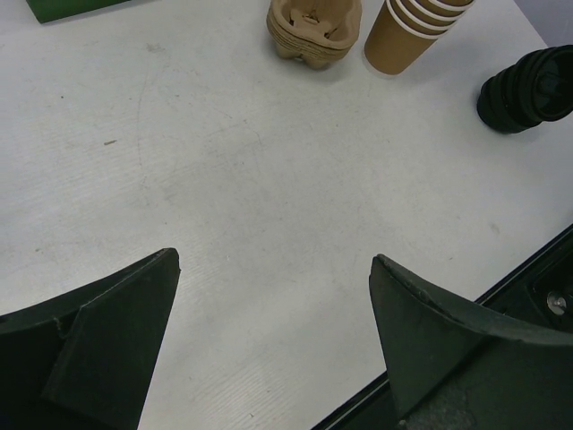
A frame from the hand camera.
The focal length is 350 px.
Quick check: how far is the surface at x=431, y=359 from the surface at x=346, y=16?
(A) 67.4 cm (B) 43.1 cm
(B) 43.1 cm

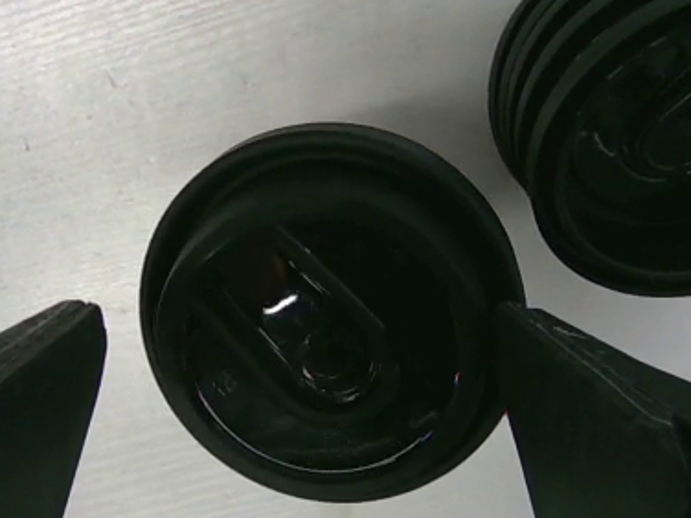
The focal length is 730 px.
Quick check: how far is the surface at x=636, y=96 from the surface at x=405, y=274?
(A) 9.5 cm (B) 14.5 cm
(A) 9.5 cm

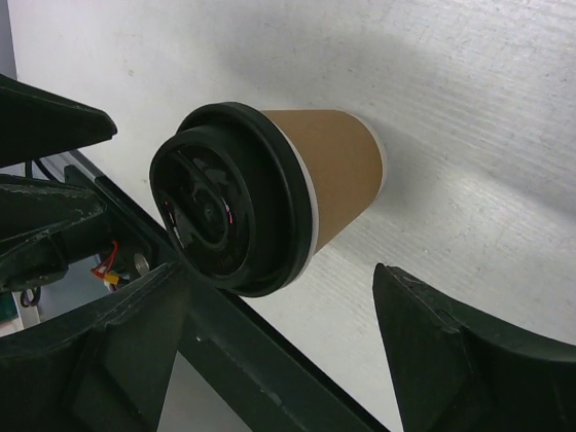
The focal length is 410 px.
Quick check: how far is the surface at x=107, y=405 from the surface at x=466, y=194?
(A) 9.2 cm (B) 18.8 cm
(B) 18.8 cm

